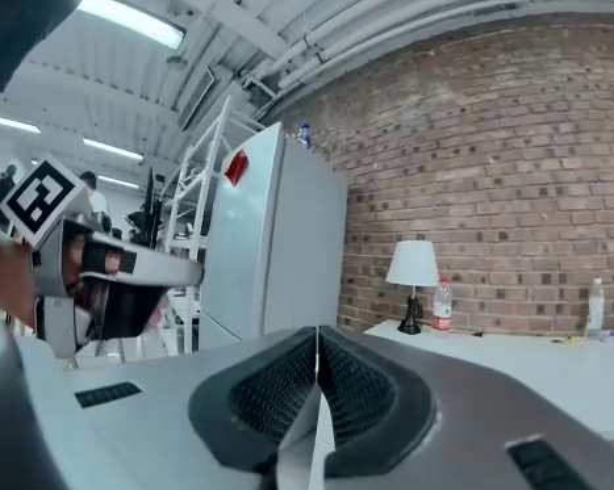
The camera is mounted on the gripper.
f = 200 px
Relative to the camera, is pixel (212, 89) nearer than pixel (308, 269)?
no

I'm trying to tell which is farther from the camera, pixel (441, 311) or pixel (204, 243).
pixel (204, 243)

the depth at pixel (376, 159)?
1.038m

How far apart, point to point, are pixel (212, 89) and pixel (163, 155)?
2.636m

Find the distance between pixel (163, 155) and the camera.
3.372m

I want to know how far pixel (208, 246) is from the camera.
0.965m

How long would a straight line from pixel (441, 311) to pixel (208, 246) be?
1.071m

